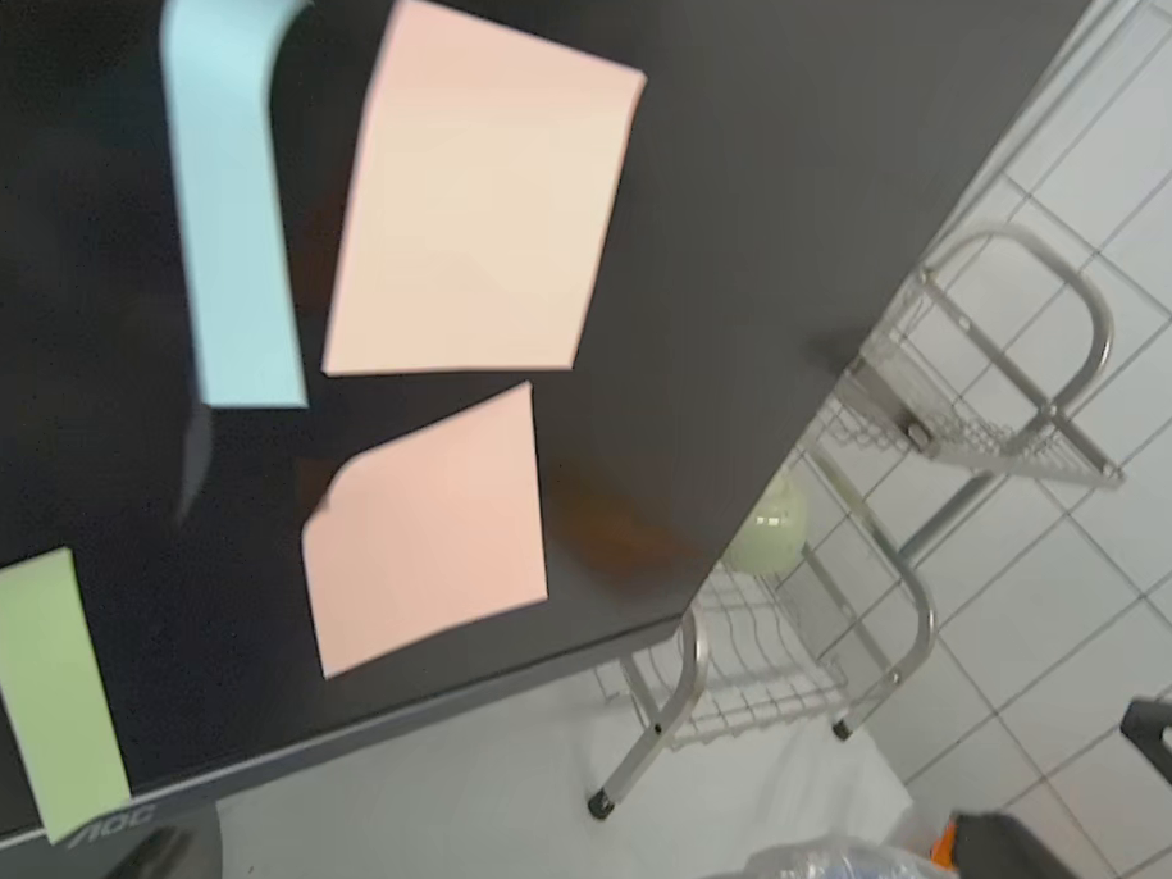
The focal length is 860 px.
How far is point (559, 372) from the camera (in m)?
0.275
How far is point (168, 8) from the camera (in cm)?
14.3
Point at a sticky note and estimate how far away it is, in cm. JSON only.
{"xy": [496, 115], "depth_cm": 19.9}
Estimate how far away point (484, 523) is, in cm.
28.0
